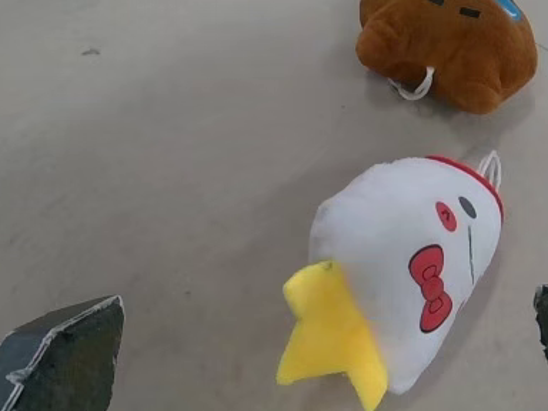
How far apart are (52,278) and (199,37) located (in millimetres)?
140

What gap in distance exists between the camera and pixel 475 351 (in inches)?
7.48

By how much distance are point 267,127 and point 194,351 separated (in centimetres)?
10.6

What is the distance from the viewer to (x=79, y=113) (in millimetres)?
236

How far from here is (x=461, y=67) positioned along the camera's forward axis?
0.835ft

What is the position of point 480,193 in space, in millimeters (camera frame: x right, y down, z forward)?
(71, -4, 195)

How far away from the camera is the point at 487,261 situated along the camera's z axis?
19.0 centimetres

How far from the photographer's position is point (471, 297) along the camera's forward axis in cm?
20.4

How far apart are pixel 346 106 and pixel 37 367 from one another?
0.209 m

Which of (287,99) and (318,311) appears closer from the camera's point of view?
(318,311)

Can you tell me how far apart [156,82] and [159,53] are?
1.9 cm

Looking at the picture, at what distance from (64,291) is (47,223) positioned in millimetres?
30

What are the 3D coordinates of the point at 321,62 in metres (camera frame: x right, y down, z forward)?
(0.023, -0.068, 0.274)

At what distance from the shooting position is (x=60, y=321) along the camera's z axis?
0.080m

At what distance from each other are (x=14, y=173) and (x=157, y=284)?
0.240 ft

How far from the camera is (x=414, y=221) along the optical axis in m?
0.170

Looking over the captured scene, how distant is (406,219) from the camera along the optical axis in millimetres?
169

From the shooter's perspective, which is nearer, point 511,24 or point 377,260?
point 377,260

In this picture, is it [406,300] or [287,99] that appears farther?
[287,99]

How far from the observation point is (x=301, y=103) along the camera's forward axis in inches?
10.06

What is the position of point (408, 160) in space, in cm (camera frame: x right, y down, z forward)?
(4.7, -1.6, 19.8)
